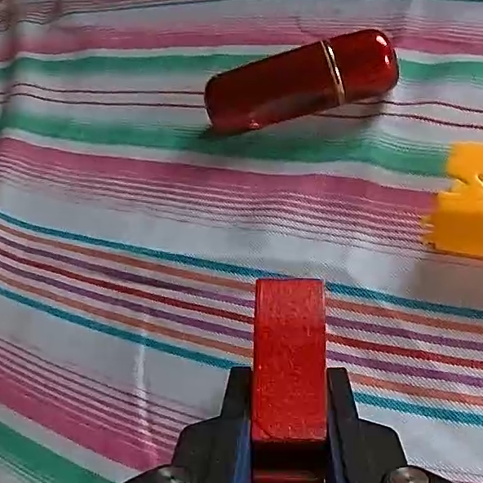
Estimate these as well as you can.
Which object, the red block at <288, 361> or the red capsule, has the smaller real-world dimensions?
a. the red block b. the red capsule
=> a.
To get the red capsule over to the red block at <288, 361>, would it have to move closer to the camera or farther from the camera?
a. closer b. farther
=> a.
Toward the red capsule in the image: is the red block at <288, 361> moved up or down?
a. up b. down
=> a.
